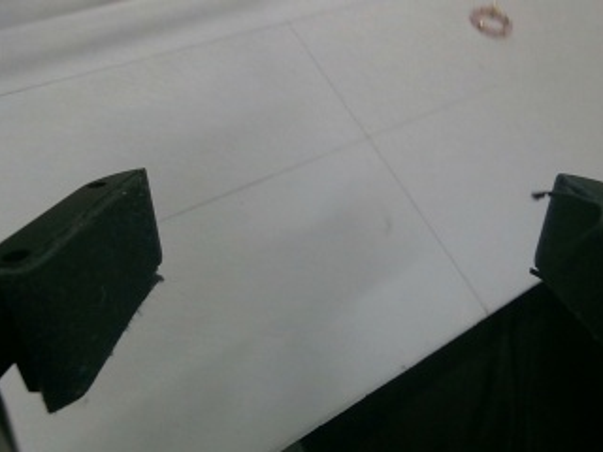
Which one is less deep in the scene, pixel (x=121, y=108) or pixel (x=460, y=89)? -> pixel (x=121, y=108)
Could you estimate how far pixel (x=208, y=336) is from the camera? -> 6.6 inches
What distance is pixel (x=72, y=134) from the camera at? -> 7.8 inches
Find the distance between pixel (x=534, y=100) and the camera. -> 9.8 inches
